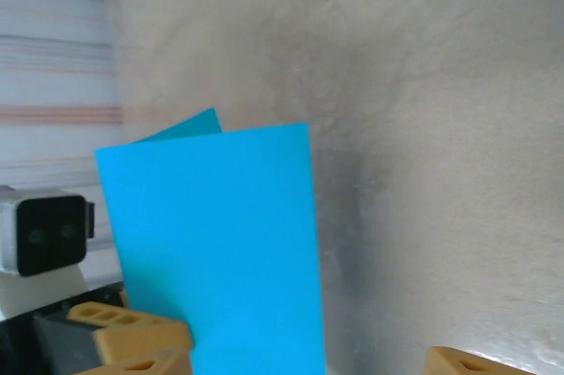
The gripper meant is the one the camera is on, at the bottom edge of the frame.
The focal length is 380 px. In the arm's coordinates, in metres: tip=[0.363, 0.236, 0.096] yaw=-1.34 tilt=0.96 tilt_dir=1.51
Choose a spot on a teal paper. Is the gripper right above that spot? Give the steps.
Teal paper: at (212, 213)
Spot straight below the gripper: (491, 287)
Offset right in the image ≈ -0.082 m
Offset up in the image ≈ 0.024 m
Image right, in the arm's axes = (cos(yaw), sin(yaw)) = (cos(-1.34), sin(-1.34)) = (0.229, -0.973)
Image up, in the arm's axes = (-sin(yaw), cos(yaw)) = (0.973, 0.229)
Move = offset right · image right + offset up · image up = -0.082 · (0.229, -0.973) + 0.024 · (0.973, 0.229) = (0.005, 0.085) m
New position = tip + move = (0.363, 0.236) + (0.005, 0.085) = (0.368, 0.321) m
Distance to move = √(0.005² + 0.085²) = 0.085 m
Lined up (within 0.02 m)? 0.085 ≥ 0.02, so no
